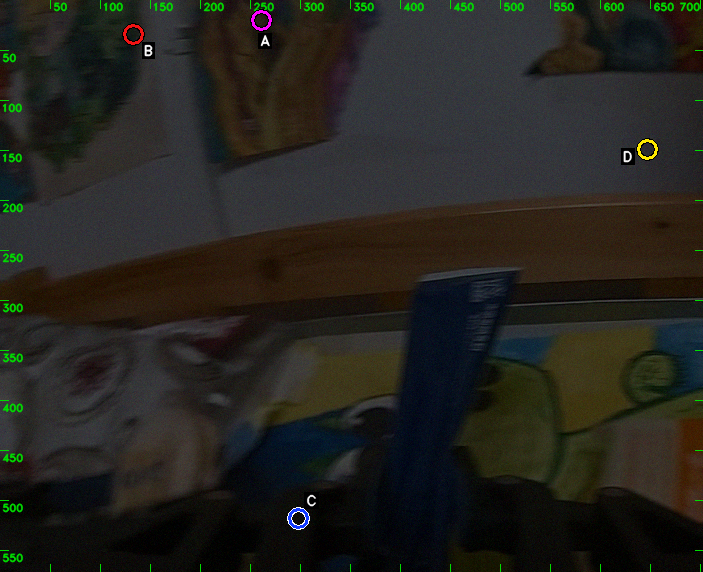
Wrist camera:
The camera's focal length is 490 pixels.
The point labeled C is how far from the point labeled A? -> 16.5 inches
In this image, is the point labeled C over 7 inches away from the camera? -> No
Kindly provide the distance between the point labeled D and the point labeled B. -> 19.5 inches
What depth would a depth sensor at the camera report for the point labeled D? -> 12.1 inches
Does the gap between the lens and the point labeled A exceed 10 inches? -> Yes
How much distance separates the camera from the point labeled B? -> 17.0 inches
